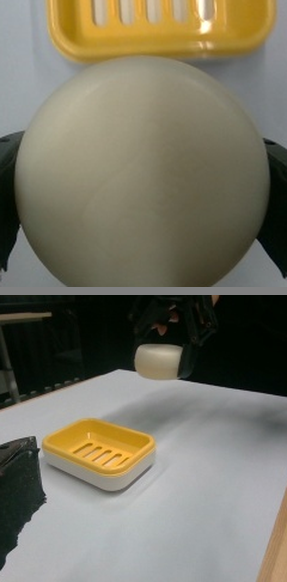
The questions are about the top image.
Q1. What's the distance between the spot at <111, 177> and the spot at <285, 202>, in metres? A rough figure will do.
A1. Approximately 0.04m.

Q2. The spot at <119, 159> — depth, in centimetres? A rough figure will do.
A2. Roughly 6cm.

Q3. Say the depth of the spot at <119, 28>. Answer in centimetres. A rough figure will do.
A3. It's about 19cm away.

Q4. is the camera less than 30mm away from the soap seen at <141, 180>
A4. no

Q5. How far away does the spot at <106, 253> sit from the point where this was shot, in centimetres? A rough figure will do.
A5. Around 6cm.

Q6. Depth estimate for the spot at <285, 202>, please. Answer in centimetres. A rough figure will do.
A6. That's 8cm.

